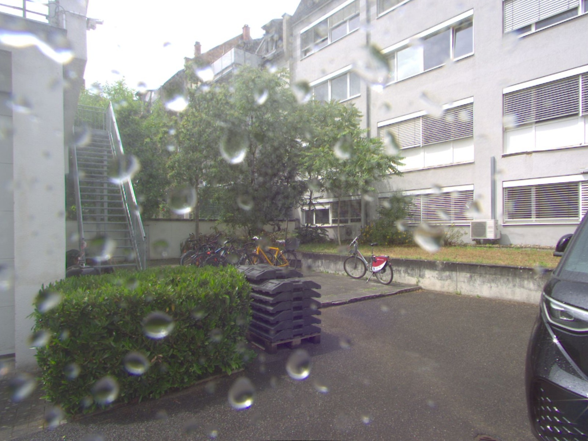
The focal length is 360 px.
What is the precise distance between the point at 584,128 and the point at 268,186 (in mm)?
10268

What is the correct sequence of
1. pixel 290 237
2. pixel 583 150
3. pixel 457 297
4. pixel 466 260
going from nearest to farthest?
1. pixel 457 297
2. pixel 466 260
3. pixel 583 150
4. pixel 290 237

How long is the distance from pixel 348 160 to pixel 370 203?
3.40 meters

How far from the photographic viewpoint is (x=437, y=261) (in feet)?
27.5

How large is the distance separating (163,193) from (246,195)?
13.4ft

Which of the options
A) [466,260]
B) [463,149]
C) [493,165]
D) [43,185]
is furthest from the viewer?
[463,149]

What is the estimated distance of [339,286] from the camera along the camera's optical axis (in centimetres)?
880

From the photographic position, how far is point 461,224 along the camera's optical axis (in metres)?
13.5

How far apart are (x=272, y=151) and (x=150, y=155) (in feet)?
20.0

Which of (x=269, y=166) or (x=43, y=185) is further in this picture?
(x=269, y=166)

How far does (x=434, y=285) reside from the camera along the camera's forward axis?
8305mm

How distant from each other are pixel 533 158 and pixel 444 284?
6.44m

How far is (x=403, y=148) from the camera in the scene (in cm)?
1537

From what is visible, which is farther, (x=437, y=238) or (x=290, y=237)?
(x=290, y=237)

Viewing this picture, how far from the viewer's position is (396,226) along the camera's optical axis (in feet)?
50.8

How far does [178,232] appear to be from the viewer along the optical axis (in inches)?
655

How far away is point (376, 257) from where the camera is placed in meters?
8.91

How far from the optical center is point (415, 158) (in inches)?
591

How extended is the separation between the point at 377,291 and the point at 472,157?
792cm

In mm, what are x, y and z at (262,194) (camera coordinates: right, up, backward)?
(-1204, 953, -13954)

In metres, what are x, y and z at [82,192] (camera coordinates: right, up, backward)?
(-5.30, 0.68, -9.15)

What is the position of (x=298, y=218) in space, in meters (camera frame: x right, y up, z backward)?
(0.27, 0.09, -20.45)

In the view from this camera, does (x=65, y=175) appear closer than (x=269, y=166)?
Yes
